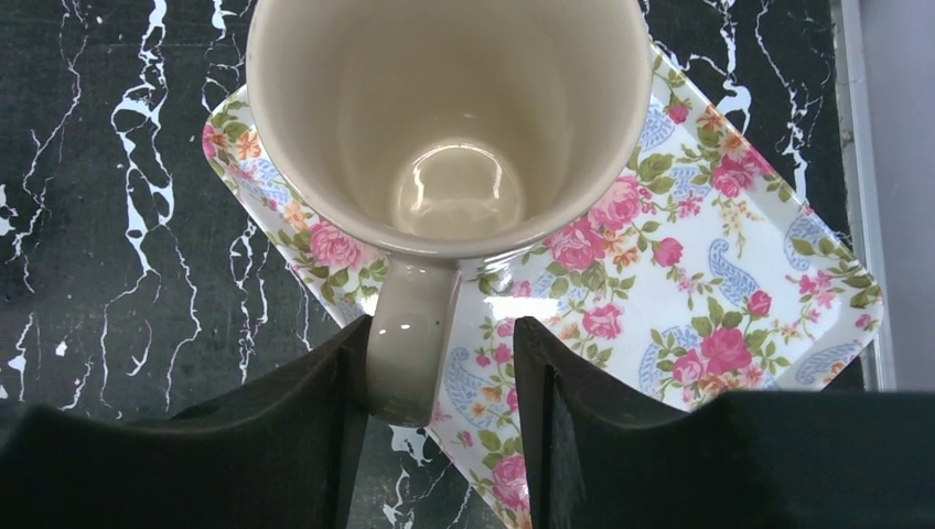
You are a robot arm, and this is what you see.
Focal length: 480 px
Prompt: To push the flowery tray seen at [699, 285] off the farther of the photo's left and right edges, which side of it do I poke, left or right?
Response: right

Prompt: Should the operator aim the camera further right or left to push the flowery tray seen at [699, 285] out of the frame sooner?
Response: left

